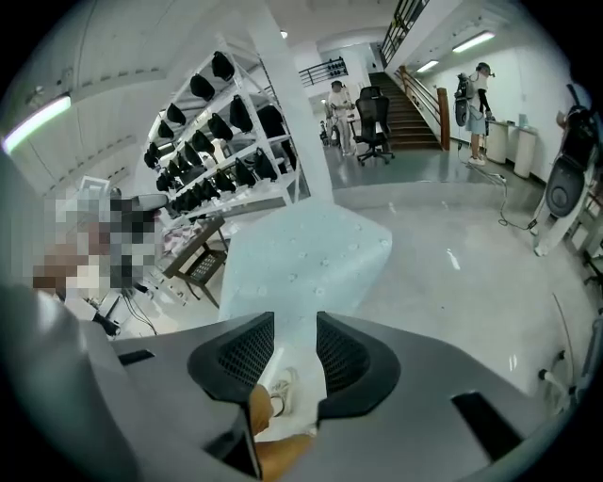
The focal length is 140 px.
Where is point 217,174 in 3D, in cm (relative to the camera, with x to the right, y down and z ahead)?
(-75.1, -62.5, 112.7)

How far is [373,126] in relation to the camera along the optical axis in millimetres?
1541

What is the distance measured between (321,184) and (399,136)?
2661 millimetres

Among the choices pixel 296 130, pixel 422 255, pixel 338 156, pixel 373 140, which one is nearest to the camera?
pixel 422 255

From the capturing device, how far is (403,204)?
1411 millimetres

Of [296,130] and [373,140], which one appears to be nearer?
[296,130]

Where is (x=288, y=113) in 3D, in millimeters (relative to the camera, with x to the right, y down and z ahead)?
(-98, -1184, 1037)

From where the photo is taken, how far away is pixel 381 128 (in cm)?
153.0

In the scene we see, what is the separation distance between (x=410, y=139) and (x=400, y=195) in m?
2.211

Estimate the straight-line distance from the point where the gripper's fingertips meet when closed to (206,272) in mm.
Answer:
1261

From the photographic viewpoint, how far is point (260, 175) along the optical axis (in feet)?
3.286

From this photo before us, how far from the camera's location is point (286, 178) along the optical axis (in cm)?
146.4

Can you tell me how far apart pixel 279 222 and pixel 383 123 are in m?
2.229

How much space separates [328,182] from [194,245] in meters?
1.391

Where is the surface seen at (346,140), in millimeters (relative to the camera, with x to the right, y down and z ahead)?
(1051, -2300, 2724)

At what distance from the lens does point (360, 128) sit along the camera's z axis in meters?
1.827

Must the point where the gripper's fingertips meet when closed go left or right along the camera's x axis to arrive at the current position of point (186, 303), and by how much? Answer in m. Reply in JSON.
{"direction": "left", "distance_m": 1.363}

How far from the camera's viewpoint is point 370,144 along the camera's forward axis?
173.8 cm

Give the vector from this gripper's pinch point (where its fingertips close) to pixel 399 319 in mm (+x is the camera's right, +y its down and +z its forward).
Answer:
(609, 412, 593)

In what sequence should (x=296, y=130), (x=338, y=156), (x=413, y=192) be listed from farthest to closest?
(x=338, y=156) > (x=413, y=192) > (x=296, y=130)

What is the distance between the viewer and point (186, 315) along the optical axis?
4.086 feet

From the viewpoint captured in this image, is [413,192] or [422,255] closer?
[422,255]

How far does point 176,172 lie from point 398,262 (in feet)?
7.878

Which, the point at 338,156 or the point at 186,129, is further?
the point at 338,156

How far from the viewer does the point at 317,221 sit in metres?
0.532

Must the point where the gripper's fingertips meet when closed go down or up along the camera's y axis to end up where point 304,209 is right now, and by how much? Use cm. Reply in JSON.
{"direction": "up", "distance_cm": 20.8}

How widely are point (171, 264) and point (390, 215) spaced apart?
77.89 inches
